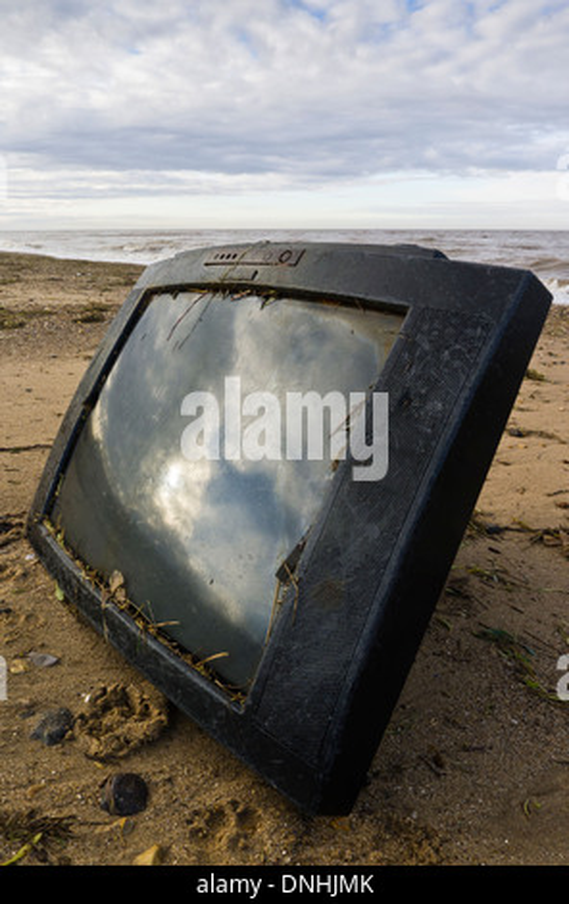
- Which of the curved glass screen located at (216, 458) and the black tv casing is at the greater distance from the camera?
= curved glass screen
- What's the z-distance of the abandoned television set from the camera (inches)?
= 32.4
